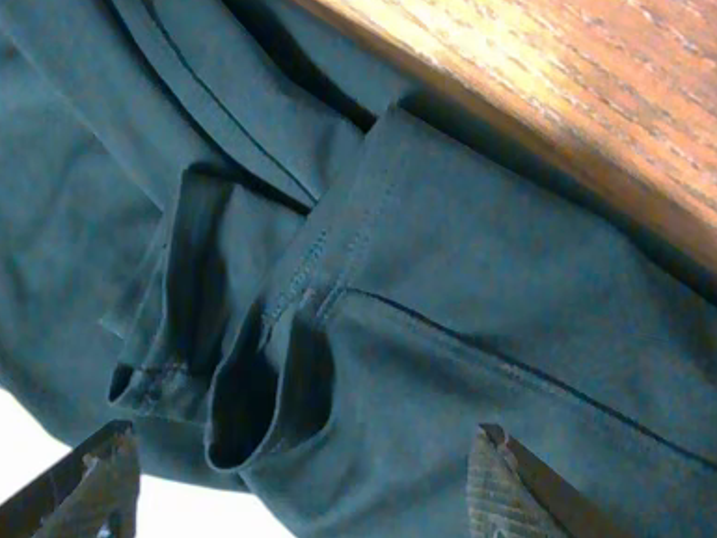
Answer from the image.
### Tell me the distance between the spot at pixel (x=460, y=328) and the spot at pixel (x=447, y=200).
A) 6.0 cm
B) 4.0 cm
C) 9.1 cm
B

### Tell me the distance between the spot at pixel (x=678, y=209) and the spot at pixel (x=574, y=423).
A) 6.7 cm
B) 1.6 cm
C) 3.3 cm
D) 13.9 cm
A

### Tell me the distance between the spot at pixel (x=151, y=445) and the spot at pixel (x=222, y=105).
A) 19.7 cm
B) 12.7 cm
B

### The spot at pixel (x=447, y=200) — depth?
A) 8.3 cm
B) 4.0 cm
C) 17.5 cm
C

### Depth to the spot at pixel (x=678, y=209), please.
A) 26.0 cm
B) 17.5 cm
B

